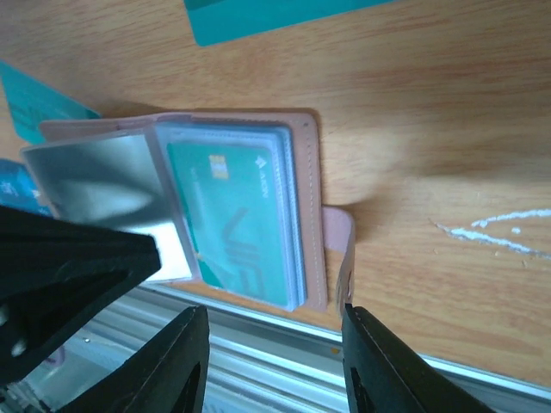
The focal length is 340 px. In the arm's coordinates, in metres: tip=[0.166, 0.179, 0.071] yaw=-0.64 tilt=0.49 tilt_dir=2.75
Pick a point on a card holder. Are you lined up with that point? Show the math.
Card holder: pixel (325, 225)
Spot straight below the gripper: (346, 211)
Offset right in the picture ≈ -0.009 m
Offset up in the picture ≈ -0.010 m
Picture right, in the arm's axes = (cos(yaw), sin(yaw)) = (cos(-0.64), sin(-0.64)) = (0.802, -0.597)
Picture up, in the arm's axes = (-sin(yaw), cos(yaw)) = (0.597, 0.802)
Move = offset right * picture right + offset up * picture up = -0.009 * (0.802, -0.597) + (-0.010) * (0.597, 0.802) = (-0.013, -0.003) m
Target = tip + move = (0.166, 0.179) + (-0.013, -0.003) = (0.153, 0.176) m
Distance to move = sqrt((-0.013)^2 + (-0.003)^2) = 0.013 m
Lined up (within 0.02 m)? 0.013 < 0.02, so yes
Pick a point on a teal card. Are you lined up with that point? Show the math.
Teal card: pixel (33, 102)
Spot straight below the gripper: (346, 211)
Offset right in the picture ≈ -0.198 m
Offset up in the picture ≈ 0.022 m
Picture right, in the arm's axes = (cos(yaw), sin(yaw)) = (cos(-0.64), sin(-0.64)) = (0.802, -0.597)
Picture up, in the arm's axes = (-sin(yaw), cos(yaw)) = (0.597, 0.802)
Move = offset right * picture right + offset up * picture up = -0.198 * (0.802, -0.597) + 0.022 * (0.597, 0.802) = (-0.146, 0.136) m
Target = tip + move = (0.166, 0.179) + (-0.146, 0.136) = (0.020, 0.315) m
Distance to move = sqrt((-0.146)^2 + 0.136^2) = 0.200 m
Lined up (within 0.02 m)? 0.200 >= 0.02, so no
